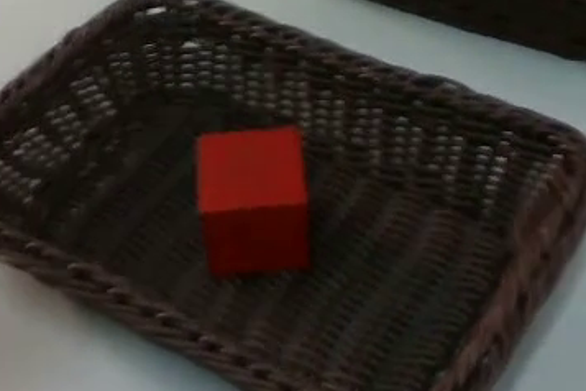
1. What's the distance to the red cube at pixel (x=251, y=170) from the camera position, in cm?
47.0
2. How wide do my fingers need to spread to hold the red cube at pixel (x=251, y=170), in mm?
50
